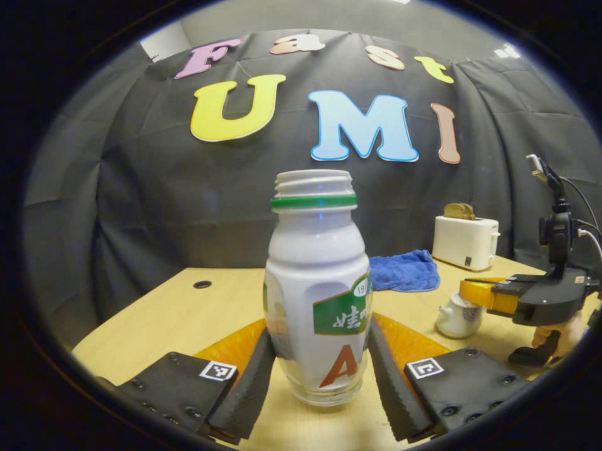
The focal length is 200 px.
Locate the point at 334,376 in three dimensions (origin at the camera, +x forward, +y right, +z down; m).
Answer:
(0.086, 0.018, 0.104)

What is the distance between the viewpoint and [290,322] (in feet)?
0.278

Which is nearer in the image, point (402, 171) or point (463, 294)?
point (463, 294)

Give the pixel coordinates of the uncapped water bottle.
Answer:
(318, 294)

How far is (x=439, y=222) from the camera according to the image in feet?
1.935

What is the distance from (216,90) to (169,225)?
635 millimetres

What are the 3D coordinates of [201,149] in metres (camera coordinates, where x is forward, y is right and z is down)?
(0.603, -0.362, -0.309)

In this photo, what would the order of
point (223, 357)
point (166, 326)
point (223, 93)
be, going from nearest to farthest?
point (223, 357) → point (166, 326) → point (223, 93)

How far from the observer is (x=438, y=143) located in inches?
23.42

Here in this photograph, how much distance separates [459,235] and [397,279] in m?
0.285

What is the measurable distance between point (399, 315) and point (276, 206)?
38.0 cm

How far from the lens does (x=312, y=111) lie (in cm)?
58.9

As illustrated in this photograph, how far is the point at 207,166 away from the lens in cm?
61.4

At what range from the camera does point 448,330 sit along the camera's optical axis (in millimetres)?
209

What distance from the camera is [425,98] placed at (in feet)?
1.849

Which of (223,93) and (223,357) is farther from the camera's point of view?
(223,93)

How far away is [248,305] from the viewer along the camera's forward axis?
42.1cm

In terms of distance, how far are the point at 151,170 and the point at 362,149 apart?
81.3 cm
